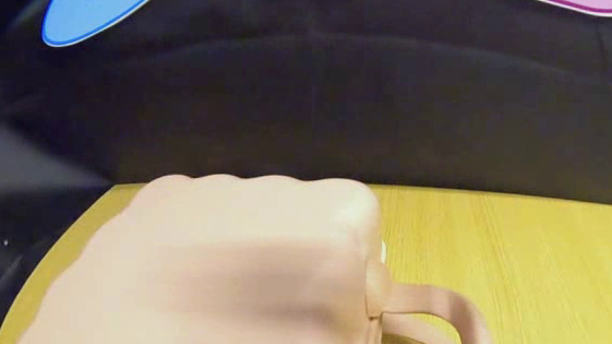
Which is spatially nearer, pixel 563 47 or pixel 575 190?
pixel 563 47

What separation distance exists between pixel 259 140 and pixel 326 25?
21.8cm

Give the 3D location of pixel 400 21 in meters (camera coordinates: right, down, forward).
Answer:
(0.082, -0.195, 0.358)

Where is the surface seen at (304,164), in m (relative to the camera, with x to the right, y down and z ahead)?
(-0.002, -0.013, 0.549)

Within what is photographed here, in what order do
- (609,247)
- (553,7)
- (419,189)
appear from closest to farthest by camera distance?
(553,7) < (609,247) < (419,189)

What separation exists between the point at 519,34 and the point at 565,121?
0.157 m

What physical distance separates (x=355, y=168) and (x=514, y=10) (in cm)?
33.2

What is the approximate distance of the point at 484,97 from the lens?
0.393 metres

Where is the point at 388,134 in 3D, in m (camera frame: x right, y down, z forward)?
(0.109, -0.058, 0.474)

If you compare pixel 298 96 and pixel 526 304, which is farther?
pixel 298 96

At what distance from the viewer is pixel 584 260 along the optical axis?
0.369 metres

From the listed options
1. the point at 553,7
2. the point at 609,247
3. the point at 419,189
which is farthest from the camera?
the point at 419,189

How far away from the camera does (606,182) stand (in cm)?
39.8

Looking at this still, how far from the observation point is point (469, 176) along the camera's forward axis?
18.73 inches

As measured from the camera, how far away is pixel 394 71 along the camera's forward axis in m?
0.404

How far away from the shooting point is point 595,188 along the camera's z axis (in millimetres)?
410

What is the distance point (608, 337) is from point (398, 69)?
1.464 feet

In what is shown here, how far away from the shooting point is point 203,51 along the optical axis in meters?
0.443

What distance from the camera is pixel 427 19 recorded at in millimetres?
347

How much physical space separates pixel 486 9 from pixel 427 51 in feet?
0.291

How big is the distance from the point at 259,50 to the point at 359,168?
25.0 cm

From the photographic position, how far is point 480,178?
0.472 meters
